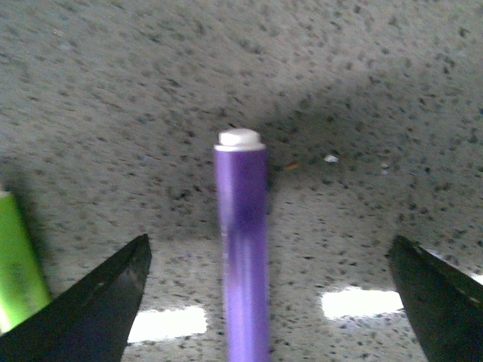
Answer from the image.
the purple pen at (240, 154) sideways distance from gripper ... left: 9 millimetres
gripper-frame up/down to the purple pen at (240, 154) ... up: 33 millimetres
